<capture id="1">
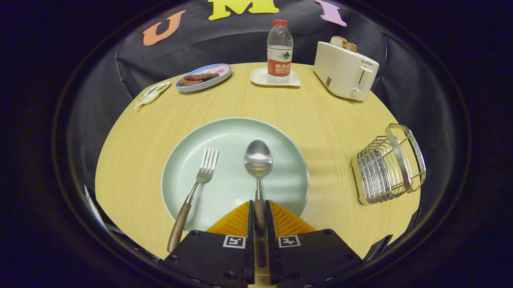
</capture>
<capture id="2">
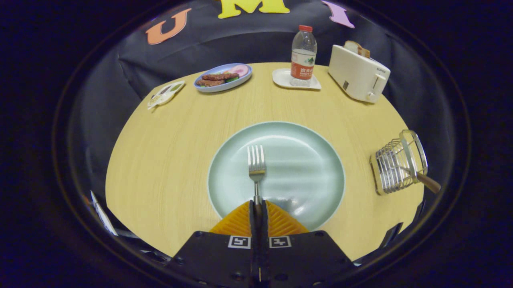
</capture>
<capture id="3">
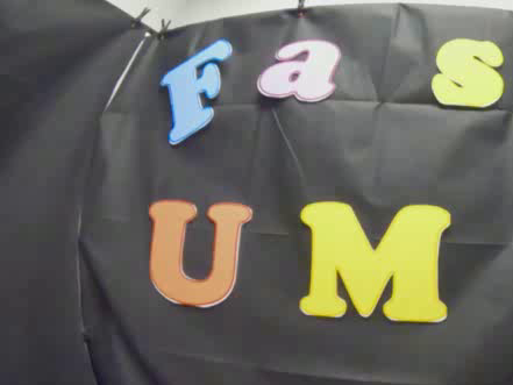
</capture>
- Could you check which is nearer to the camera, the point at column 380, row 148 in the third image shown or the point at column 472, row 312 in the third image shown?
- the point at column 472, row 312 in the third image shown
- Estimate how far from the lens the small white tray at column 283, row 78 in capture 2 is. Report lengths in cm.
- around 35.4 cm
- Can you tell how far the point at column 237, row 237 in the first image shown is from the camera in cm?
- around 6.4 cm
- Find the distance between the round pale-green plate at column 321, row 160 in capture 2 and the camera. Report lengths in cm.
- around 19.6 cm
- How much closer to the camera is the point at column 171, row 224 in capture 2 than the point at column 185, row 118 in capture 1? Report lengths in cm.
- 11.0 cm
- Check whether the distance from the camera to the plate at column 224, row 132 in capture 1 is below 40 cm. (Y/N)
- Y
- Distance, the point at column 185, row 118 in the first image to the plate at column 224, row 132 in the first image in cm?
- around 13.7 cm
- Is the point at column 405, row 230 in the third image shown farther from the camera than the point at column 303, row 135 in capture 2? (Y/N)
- Y
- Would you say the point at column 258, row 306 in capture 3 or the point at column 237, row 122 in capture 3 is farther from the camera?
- the point at column 237, row 122 in capture 3
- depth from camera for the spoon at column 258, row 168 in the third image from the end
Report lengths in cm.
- around 17.0 cm
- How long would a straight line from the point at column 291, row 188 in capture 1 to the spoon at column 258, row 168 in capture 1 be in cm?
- around 5.3 cm
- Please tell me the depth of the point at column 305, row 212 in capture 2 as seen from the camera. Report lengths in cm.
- around 15.5 cm
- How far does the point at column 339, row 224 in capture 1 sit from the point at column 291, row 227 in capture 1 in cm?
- around 10.7 cm
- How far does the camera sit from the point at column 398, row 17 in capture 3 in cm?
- around 102.2 cm
